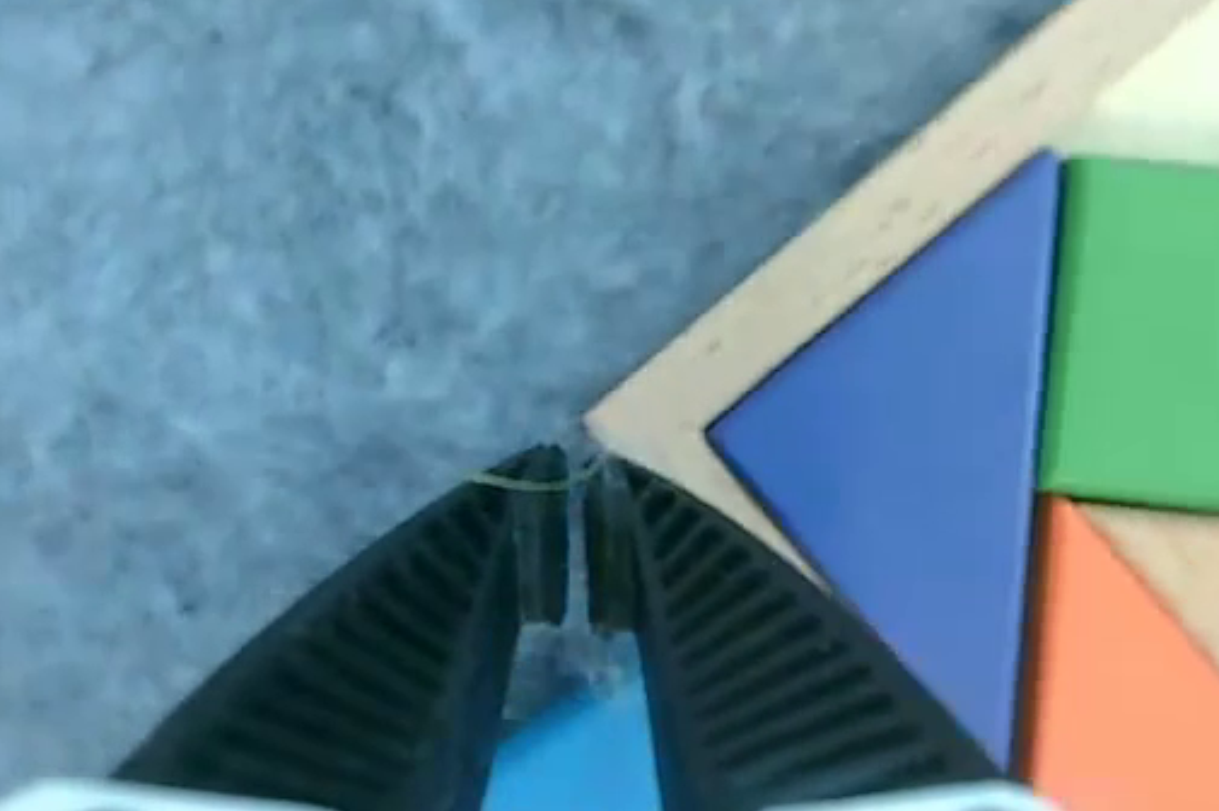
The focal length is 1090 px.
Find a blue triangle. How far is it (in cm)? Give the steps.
Pixel: (911, 423)
Opposite edges: (710, 433), (1035, 460)
Span in pixels = √((1035 - 710)² + (460 - 433)²) = 326 px
True span ≈ 3.4 cm
Distance = focal length × true span / span in pixels = 1090 × 3.4 / 326 = 11.4 cm
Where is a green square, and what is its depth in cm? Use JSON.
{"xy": [1212, 334], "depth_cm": 11.2}
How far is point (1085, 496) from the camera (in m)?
0.114
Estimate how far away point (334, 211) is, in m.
0.124
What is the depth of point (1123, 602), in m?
0.113
